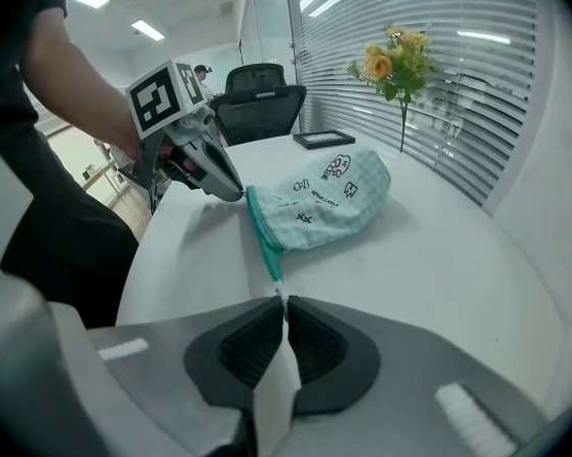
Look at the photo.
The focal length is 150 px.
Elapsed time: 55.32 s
(1) What distance is the pouch seen at (327, 198) from the camera at?
Solution: That's 19.1cm.
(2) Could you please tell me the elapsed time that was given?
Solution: 55.32 s
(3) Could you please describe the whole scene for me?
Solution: A gripper faces a white table where a light, checked fabric pouch with teal trim and dark doodles is lying, while a second gripper with a black-and-white marker cube reaches in from the left beside a person's arm. Behind the pouch are a flat dark rectangular object and some yellow flowers next to a window with blinds. A black office chair and a person wearing a cap can be seen in the background.
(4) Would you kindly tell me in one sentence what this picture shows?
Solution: Two grippers are at a patterned fabric pouch on a white table in a bright office-like room.
(5) How far is the surface at (219, 290) located from the pouch seen at (327, 198)?
Solution: approx 16.3cm
(6) how far away is the surface at (202, 306) from the camera in this shot
Solution: Looks like 13.8cm.
(7) Say the depth of the surface at (219, 290).
Solution: It's 15.0cm away.
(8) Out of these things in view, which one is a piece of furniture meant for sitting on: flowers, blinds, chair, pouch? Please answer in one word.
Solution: Chair
